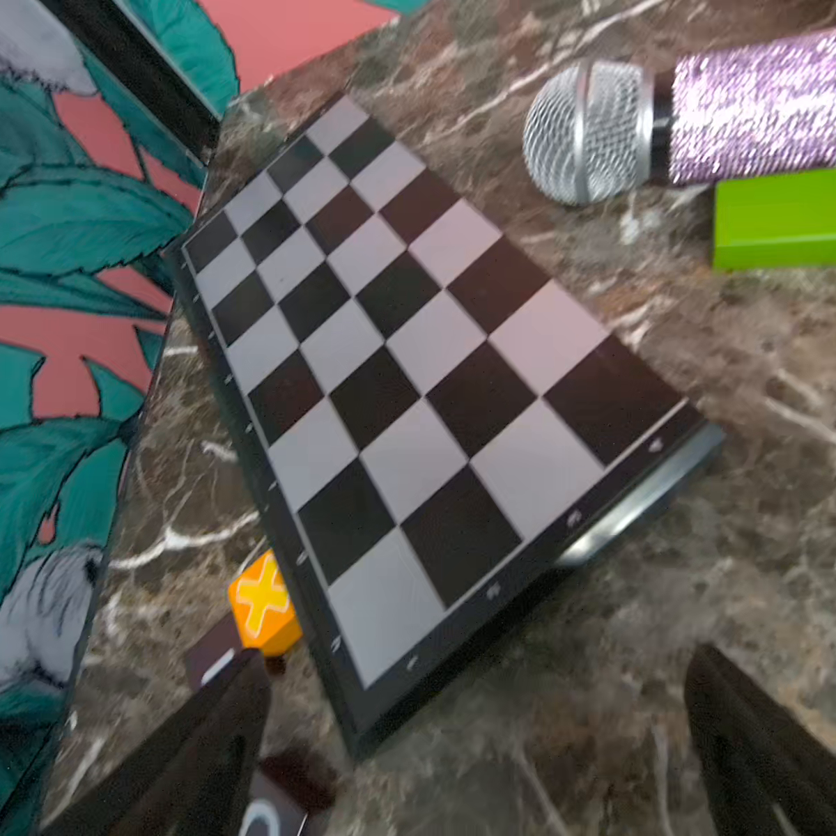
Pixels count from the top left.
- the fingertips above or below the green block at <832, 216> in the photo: below
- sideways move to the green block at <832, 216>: right by 0.122 m
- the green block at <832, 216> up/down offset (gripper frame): up by 0.070 m
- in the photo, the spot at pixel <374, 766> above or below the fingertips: below
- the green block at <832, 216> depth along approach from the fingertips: 0.107 m
